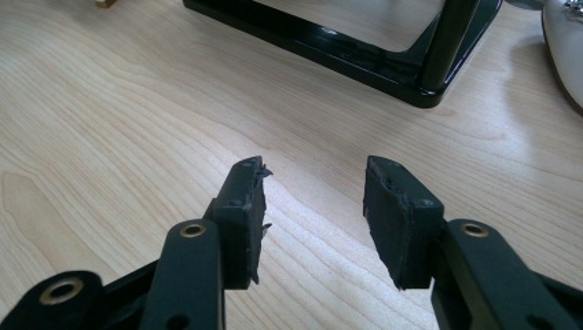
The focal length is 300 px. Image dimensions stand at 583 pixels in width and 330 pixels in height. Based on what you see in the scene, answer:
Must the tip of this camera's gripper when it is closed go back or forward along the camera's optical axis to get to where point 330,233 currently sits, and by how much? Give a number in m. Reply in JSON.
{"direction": "forward", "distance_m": 0.057}

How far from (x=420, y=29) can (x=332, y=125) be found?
125mm

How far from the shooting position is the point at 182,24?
29.0cm

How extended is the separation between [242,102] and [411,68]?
12.6 cm

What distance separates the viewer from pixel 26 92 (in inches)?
10.28

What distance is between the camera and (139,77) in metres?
0.26

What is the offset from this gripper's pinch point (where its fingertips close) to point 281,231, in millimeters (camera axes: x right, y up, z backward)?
(-14, -32, -60)

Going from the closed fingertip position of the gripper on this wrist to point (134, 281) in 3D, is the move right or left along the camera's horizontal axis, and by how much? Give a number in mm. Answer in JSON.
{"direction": "left", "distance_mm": 43}

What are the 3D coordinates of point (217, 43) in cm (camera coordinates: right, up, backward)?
(-6.6, 10.9, -26.9)

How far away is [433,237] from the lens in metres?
0.07

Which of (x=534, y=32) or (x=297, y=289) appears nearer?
(x=297, y=289)

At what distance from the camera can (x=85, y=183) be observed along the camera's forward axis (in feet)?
0.67

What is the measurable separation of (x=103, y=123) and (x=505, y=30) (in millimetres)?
329

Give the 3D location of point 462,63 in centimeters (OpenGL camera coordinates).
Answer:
(12.3, 7.2, -21.2)

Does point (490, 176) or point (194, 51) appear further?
point (194, 51)

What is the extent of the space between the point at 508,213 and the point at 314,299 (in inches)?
4.60

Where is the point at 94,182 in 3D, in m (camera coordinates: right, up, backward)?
(-0.135, -0.012, -0.205)

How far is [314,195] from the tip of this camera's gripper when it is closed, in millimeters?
71

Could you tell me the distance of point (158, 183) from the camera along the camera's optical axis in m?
0.20

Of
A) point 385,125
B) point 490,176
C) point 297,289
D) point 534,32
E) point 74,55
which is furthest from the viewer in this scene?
point 74,55

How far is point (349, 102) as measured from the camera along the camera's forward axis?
0.713 ft

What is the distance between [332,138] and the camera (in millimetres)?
203

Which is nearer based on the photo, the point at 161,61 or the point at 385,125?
the point at 385,125

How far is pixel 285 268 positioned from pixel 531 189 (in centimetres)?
14.8

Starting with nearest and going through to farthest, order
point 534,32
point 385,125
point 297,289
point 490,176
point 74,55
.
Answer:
point 297,289 < point 490,176 < point 385,125 < point 534,32 < point 74,55

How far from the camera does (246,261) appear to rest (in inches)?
2.97

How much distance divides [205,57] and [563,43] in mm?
262
